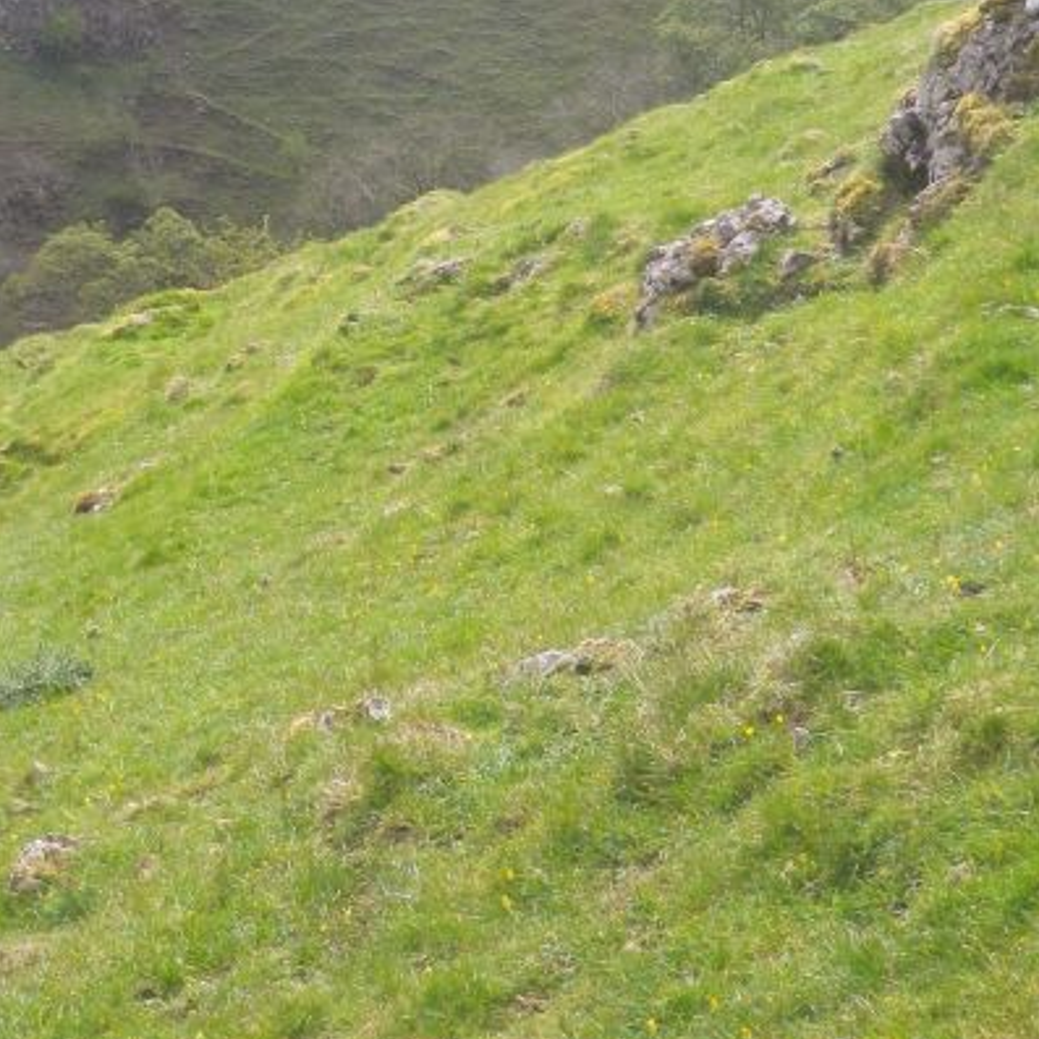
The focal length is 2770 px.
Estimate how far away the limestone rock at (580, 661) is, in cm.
910.0
